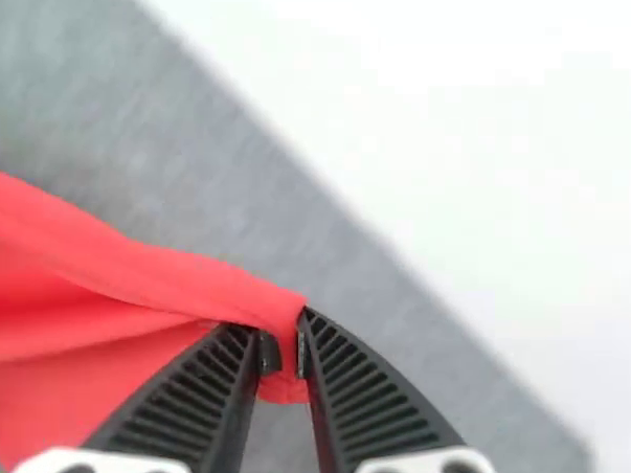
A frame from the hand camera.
Input: How far off is the spot at 279,125 from whoever took this picture? Answer in a sentence.
Output: I'd say 50.7 cm.
Input: Check which of the spot at 72,38 and the spot at 425,408 is farther from the camera. Answer in a sentence.
Output: The spot at 72,38 is the more distant one.
Input: Not the pixel distance, the real one: how far is the spot at 213,253 from the spot at 90,32? Answer in a sentence.
Output: They're about 23.0 cm apart.
Input: Work out how far the spot at 385,137 is from the camera's viewpoint. Tell me briefly.
Output: 46.9 cm from the camera.
Input: Give the depth of the spot at 19,51 relative to the camera. Tell me briefly.
Output: Depth: 39.1 cm.
Input: what is distance of the spot at 90,32 to the camera
Tell me briefly.
Output: Around 43.1 cm.
